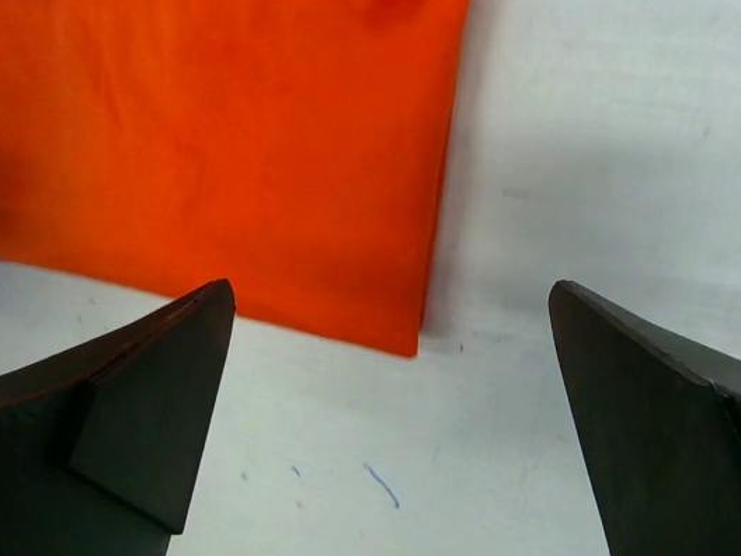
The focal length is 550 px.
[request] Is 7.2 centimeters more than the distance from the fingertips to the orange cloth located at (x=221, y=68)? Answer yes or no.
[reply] no
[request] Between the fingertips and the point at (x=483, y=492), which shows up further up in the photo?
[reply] the fingertips
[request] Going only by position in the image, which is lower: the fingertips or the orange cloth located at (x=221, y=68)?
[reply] the fingertips
